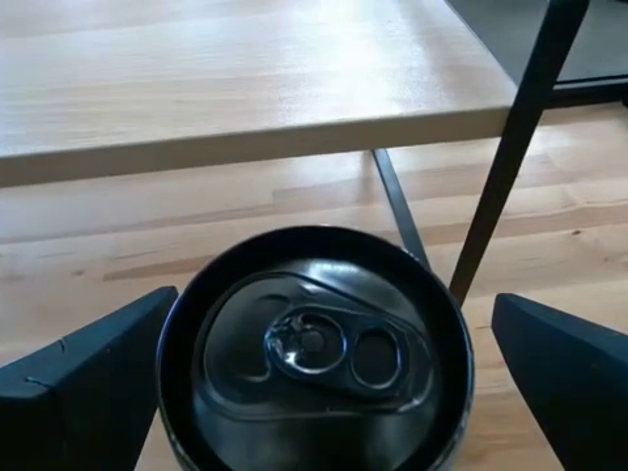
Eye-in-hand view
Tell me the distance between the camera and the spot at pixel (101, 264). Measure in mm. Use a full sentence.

The picture puts the spot at pixel (101, 264) at a depth of 288 millimeters.

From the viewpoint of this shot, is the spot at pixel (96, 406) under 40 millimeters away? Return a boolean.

False

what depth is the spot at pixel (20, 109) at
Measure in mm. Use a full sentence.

The picture puts the spot at pixel (20, 109) at a depth of 148 millimeters.

